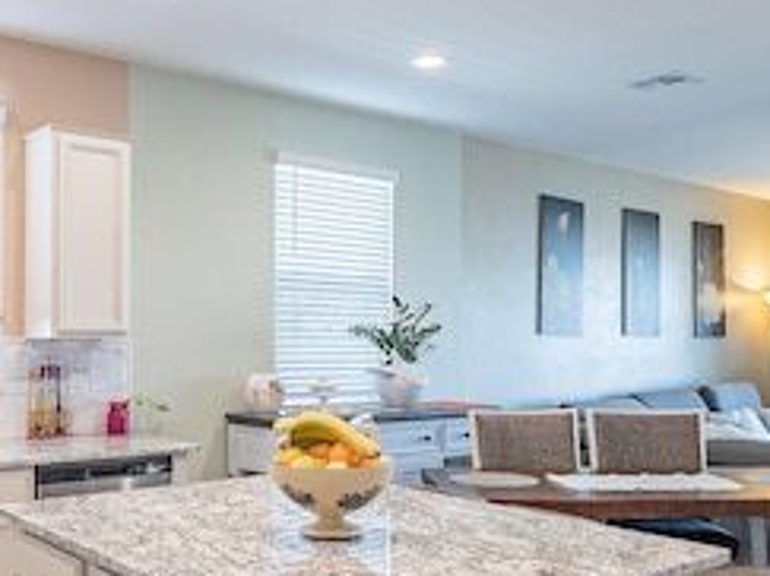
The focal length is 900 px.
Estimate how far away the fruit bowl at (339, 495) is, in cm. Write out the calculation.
Edges: (271, 473), (391, 473)
True size ≈ 26.3 cm
Size in pixels = 391 - 271 = 120 px
Depth = focal length * true size / size in pixels = 900 * 26.3 / 120 = 197.2 cm
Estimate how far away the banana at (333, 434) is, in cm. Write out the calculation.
Edges: (273, 425), (382, 452)
True size ≈ 25.2 cm
Size in pixels = sqrt((382 - 273)^2 + (452 - 425)^2) = 112 px
Depth = focal length * true size / size in pixels = 900 * 25.2 / 112 = 202.5 cm
